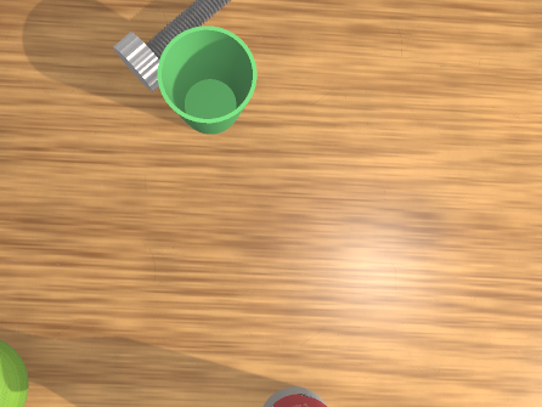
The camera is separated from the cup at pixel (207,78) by 66.9 centimeters.
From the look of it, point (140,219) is 66.3 centimeters from the camera.
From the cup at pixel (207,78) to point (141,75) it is 6.3 centimeters.
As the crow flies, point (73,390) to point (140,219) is 15.0 centimeters.
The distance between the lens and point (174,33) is 64.7 centimeters.
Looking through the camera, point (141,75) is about 63.0 centimeters away.
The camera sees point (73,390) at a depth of 64.8 centimeters.
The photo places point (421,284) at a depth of 67.1 centimeters.
